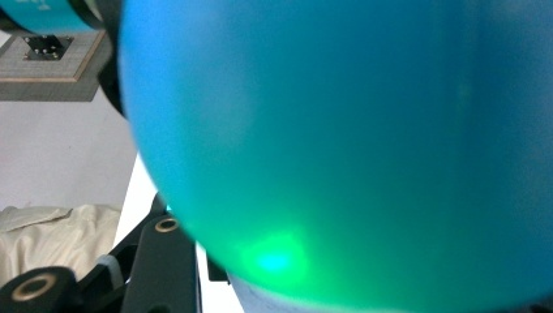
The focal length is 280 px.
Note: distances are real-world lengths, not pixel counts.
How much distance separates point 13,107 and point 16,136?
172 mm

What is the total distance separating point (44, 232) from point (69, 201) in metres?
0.716

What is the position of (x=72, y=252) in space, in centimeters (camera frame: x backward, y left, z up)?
(-32.8, 23.7, -11.2)

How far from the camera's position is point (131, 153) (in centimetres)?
102.3

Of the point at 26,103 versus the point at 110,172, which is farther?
the point at 26,103

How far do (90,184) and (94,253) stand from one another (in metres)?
0.756

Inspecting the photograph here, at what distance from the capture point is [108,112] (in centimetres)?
113.8

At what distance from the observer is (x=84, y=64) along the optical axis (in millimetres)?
1304

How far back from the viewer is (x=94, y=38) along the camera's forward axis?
1.405 metres

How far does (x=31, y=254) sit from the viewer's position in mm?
322

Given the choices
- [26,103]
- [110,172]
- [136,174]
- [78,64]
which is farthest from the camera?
[78,64]

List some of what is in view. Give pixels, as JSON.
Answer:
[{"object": "blue bottle", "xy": [339, 142]}]

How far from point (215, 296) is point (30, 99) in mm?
1443

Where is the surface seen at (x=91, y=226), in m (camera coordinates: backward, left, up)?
(-0.349, 0.228, -0.087)

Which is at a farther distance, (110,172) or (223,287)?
(110,172)

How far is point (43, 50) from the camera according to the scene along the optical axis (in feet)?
4.261

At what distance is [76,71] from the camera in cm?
126.4

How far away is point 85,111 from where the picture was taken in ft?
3.765
